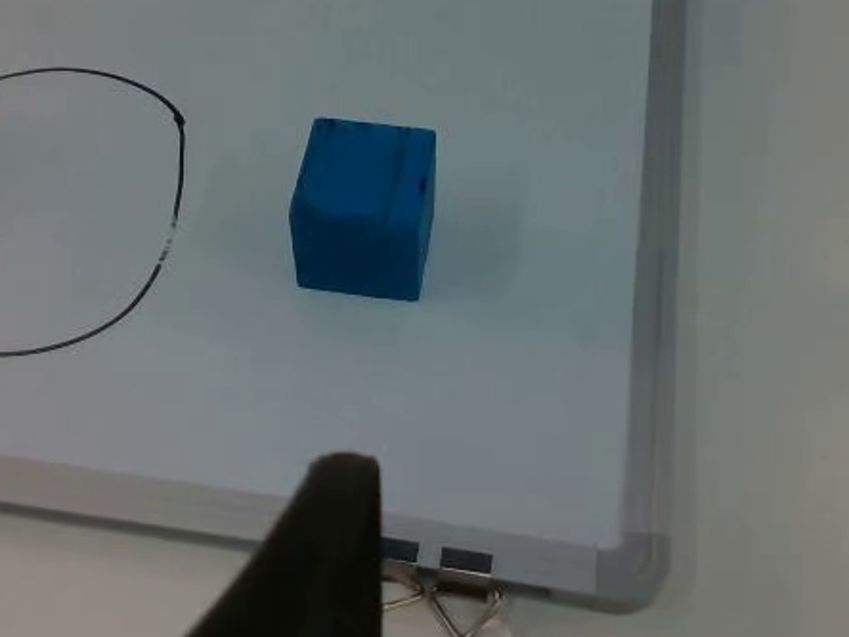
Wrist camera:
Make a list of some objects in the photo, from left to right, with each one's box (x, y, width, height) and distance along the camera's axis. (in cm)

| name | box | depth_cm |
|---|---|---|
| blue cube | [289, 119, 147, 181] | 43.4 |
| metal binder clip | [382, 562, 44, 52] | 40.2 |

